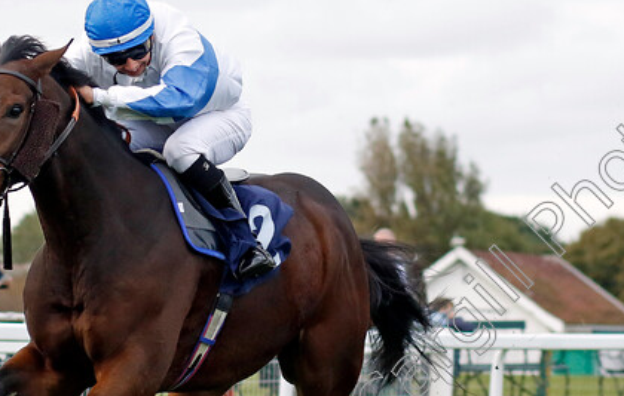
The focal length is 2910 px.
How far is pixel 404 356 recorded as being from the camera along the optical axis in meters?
13.8

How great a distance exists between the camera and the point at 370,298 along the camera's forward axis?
13186 millimetres

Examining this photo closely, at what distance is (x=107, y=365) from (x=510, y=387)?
40.2 ft

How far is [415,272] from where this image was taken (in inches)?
541

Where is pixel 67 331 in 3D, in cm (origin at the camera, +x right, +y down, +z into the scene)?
(-82, 45, 974)

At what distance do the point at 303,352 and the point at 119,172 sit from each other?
2133 millimetres

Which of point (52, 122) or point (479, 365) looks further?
point (479, 365)

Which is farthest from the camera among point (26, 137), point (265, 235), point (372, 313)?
point (372, 313)

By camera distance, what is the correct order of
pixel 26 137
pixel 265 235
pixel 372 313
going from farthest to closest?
pixel 372 313 > pixel 265 235 > pixel 26 137

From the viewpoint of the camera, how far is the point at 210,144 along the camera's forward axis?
35.2 ft

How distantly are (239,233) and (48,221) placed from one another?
1190 millimetres

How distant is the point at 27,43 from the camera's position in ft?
31.7

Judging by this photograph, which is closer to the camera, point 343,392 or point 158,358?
point 158,358

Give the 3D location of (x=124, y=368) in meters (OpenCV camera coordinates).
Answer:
(-0.62, 0.56, 9.59)

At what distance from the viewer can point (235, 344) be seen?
11.0m

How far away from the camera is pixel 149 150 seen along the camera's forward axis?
1063 centimetres

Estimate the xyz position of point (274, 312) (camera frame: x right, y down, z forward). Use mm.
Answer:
(-149, 449, 11406)

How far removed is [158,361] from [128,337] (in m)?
0.17

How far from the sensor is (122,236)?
32.3 feet

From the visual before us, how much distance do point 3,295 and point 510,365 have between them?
48473 mm

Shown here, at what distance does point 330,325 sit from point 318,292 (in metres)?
0.18

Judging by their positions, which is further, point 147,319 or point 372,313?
point 372,313

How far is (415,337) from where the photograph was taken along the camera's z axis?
575 inches
